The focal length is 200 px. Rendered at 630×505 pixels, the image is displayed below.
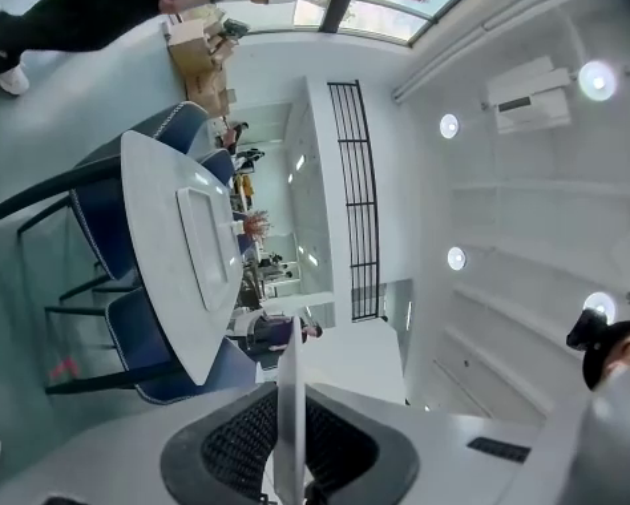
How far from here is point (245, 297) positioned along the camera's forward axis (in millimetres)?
2476

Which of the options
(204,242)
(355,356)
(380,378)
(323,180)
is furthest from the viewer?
(323,180)

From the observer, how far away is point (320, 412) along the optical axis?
70mm

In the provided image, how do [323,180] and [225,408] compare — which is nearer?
[225,408]

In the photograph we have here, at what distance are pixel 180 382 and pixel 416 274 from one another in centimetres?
578.7

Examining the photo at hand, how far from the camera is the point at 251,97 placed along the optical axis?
423.6 cm

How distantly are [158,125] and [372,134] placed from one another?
5150 mm

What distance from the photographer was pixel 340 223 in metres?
4.74

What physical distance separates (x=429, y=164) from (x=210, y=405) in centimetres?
594.6

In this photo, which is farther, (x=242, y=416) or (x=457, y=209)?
(x=457, y=209)

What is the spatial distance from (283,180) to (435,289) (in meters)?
5.58

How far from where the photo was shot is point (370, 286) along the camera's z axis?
5.14m

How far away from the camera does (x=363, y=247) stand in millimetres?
4947

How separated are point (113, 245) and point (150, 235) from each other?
36.3cm

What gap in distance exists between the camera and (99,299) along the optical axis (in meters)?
0.66

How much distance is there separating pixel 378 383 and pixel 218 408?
385.1 centimetres

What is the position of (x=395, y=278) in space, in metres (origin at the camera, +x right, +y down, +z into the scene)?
(2.150, 0.652, 5.253)

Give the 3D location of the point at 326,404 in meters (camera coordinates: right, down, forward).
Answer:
(0.007, 0.063, 0.070)

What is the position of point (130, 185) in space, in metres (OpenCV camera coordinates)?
(-0.325, -0.136, 0.272)

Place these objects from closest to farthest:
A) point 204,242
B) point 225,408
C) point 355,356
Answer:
point 225,408 → point 204,242 → point 355,356

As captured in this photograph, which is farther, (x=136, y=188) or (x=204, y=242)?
(x=204, y=242)

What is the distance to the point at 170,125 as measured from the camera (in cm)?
40.4

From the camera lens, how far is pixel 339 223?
473.2 cm
